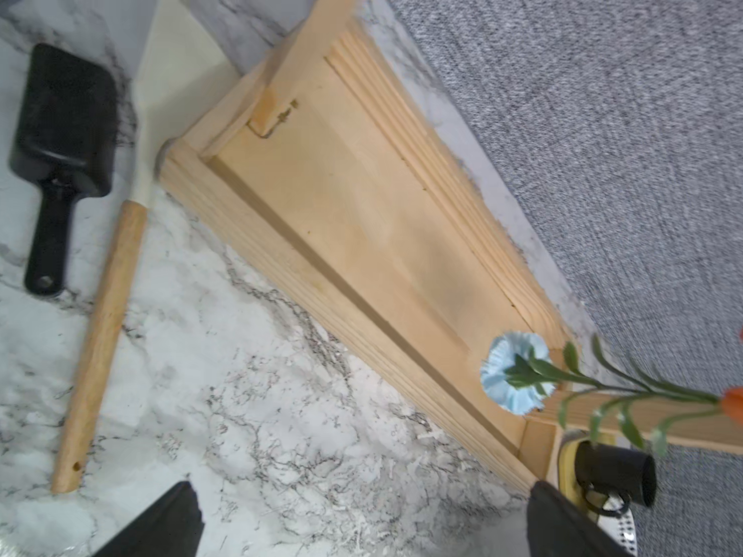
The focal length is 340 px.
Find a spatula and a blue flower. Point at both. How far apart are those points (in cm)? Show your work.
Spatula: pixel (186, 76), depth ≈ 25.1 cm
Blue flower: pixel (517, 343), depth ≈ 28.9 cm
Gap in the image plane ≈ 32.8 cm
Depth gap = 28.9 - 25.1 = 3.8 cm
Distance = sqrt(gap in the image plane^2 + depth gap^2) = sqrt(32.8^2 + 3.8^2) = 33.0 cm
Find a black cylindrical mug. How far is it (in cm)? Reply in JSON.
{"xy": [613, 470], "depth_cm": 54.0}
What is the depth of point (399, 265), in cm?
39.6
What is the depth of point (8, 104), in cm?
21.2
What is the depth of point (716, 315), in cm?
59.6
